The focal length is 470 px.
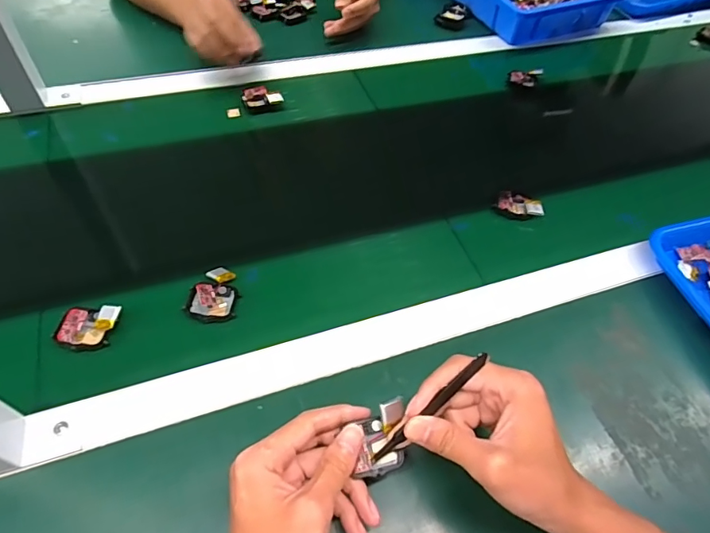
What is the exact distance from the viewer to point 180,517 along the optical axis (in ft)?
1.13

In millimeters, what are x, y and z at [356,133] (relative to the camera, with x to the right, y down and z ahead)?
(2, -188, 643)

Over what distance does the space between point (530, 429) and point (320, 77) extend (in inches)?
21.51

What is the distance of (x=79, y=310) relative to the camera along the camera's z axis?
0.43 metres

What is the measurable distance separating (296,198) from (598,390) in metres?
0.44

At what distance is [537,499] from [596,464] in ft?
0.43

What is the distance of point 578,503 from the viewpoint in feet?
0.98

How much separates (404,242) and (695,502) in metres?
0.33

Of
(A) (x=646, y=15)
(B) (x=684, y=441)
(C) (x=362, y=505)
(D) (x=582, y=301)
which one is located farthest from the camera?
(A) (x=646, y=15)

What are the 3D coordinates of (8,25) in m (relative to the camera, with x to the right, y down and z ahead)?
(-0.384, -0.268, 0.502)

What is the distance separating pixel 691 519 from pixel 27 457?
0.51m

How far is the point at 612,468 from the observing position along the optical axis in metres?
0.39

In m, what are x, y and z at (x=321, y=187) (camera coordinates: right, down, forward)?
(-0.049, -0.116, 0.669)

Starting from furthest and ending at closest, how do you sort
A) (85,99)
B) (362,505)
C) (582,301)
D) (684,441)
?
(85,99) > (582,301) > (684,441) > (362,505)

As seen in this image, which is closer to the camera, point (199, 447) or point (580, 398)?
point (199, 447)

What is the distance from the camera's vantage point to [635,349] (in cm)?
45.4

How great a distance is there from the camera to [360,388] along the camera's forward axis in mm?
406

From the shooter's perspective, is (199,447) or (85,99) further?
(85,99)

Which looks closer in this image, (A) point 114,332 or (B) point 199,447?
(B) point 199,447

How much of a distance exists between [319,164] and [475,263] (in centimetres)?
28.3

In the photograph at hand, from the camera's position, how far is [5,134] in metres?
0.57

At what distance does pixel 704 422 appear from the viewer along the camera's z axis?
16.36 inches

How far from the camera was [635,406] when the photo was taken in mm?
420
